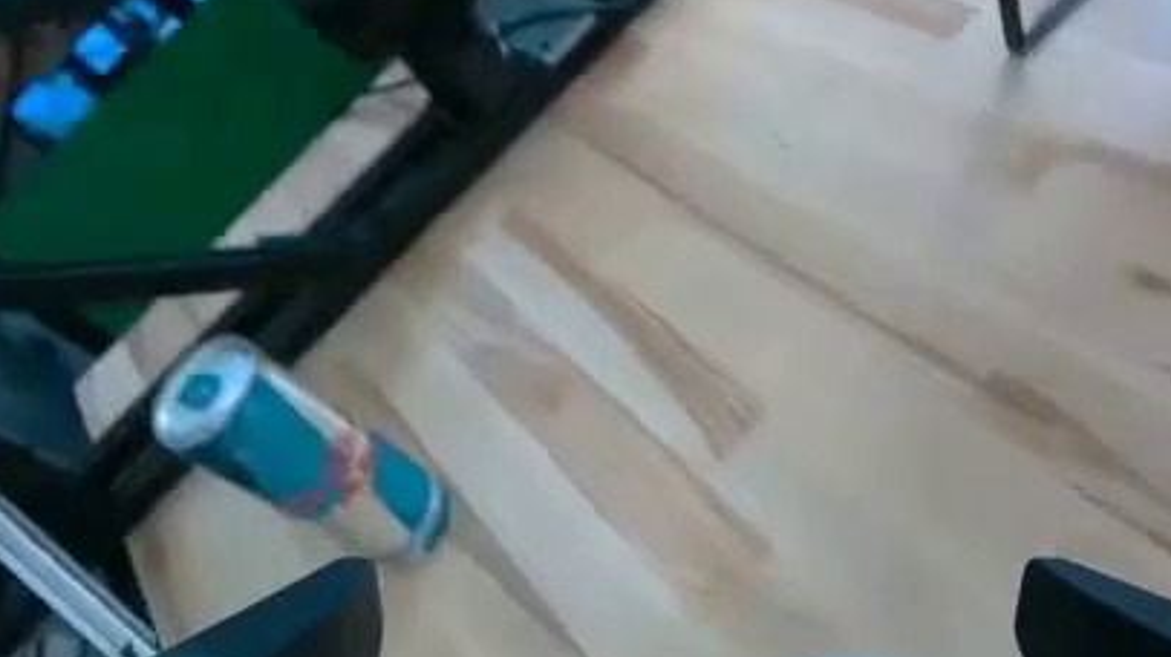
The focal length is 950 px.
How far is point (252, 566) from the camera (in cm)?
52.2
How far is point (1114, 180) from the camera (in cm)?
38.6
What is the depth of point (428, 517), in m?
0.45
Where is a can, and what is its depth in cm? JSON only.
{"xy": [240, 422], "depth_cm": 36.6}
